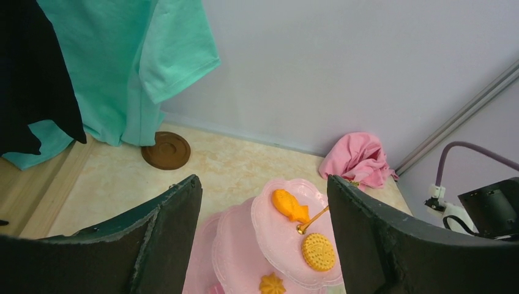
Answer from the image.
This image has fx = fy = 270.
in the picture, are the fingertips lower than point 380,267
No
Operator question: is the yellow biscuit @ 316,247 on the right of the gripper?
Yes
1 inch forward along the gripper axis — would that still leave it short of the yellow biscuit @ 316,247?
Yes
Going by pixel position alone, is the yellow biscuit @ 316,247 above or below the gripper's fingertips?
Below
